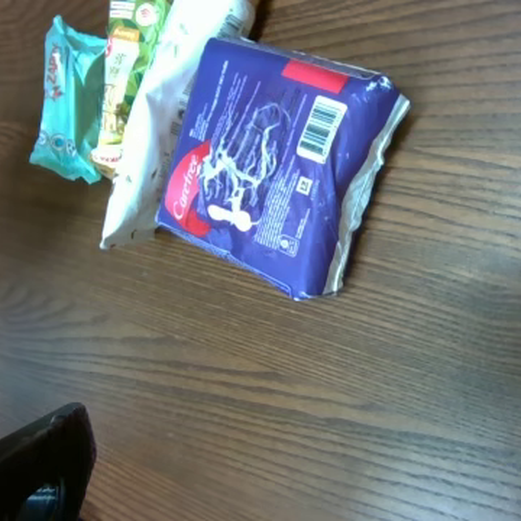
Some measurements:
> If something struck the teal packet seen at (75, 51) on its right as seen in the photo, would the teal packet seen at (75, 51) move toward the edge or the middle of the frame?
the edge
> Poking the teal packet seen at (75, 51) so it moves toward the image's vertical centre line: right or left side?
left
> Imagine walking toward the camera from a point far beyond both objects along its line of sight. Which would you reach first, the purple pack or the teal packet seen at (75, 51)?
the teal packet
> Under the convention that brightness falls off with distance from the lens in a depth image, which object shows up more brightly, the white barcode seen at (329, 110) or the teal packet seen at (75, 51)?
the white barcode
